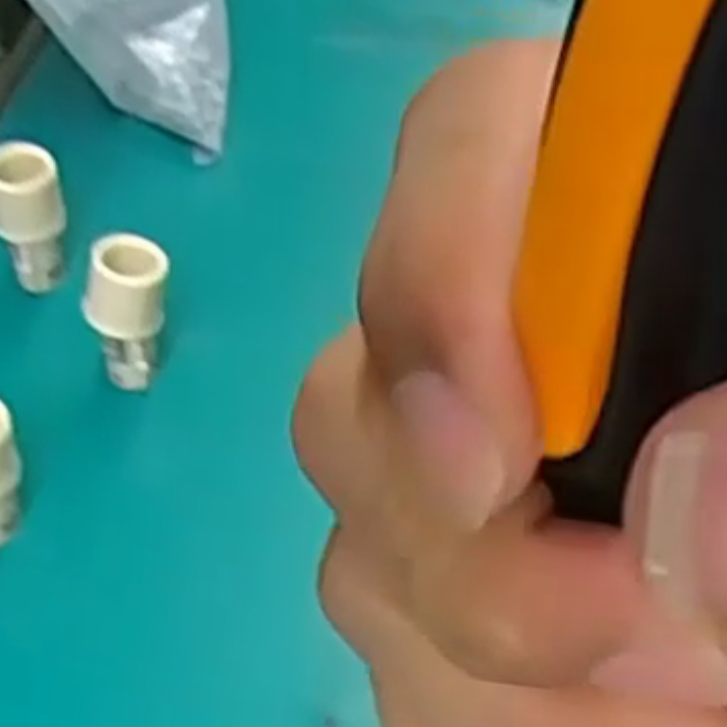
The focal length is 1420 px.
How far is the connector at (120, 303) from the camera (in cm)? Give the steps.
Endpoints: (135, 234), (119, 389)
True span: about 4.1 cm
Span in pixels = sqrt((135 - 119)^2 + (389 - 234)^2) = 156 px
Distance from the camera = focal length * true span / span in pixels = 1420 * 4.1 / 156 = 37.3 cm
